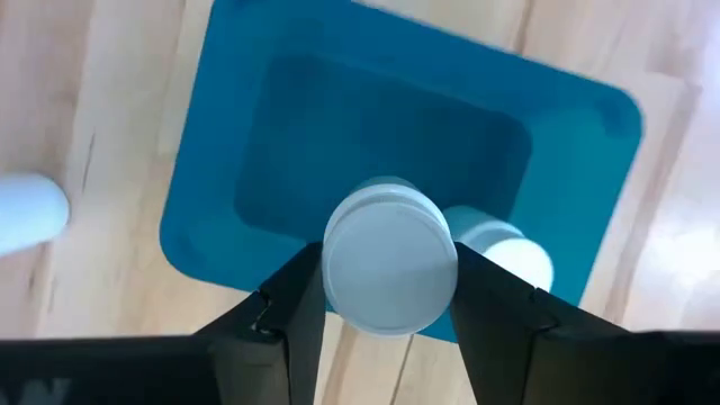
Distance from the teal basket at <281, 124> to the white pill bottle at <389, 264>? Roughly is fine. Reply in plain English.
The direct distance between the white pill bottle at <389, 264> and the teal basket at <281, 124> works out to 14 cm.

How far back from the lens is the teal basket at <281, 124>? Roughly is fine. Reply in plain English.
Along the camera's viewing axis, the teal basket at <281, 124> is 21 cm out.

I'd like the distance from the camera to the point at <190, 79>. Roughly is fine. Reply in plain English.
The distance between the lens and the point at <190, 79> is 21 cm.

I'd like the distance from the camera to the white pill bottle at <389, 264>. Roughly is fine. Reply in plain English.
The range from the camera to the white pill bottle at <389, 264> is 9 cm.

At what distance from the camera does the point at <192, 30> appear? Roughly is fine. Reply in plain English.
The camera is separated from the point at <192, 30> by 20 cm.

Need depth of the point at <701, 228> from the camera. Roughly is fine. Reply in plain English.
The photo places the point at <701, 228> at a depth of 24 cm.

